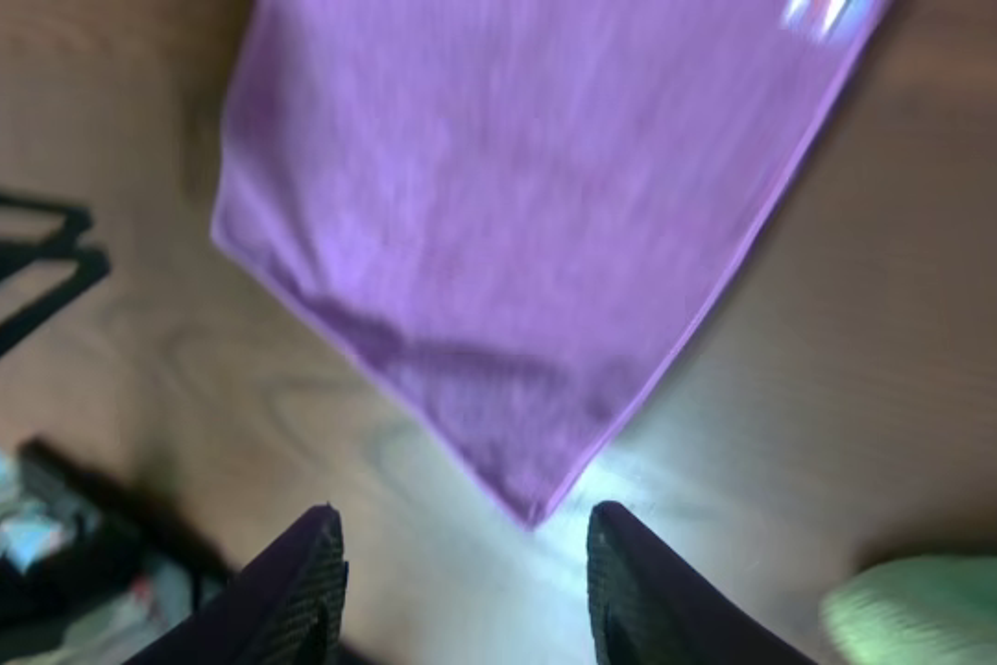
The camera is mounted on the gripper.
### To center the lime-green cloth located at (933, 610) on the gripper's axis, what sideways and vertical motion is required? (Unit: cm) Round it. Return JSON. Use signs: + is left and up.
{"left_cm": -16, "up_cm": -10}

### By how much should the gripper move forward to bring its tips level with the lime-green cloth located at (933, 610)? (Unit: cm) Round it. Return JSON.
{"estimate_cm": 7}

